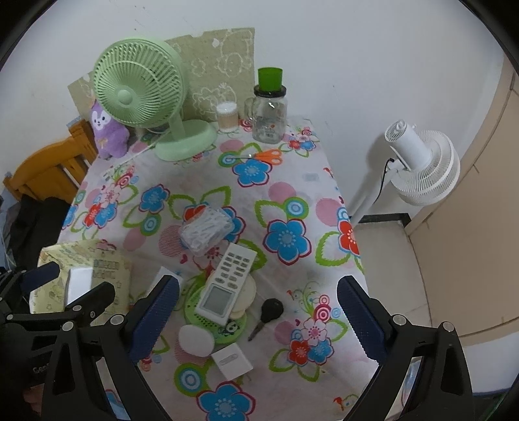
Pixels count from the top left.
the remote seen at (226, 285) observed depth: 25.8 cm
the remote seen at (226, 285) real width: 4.8 cm
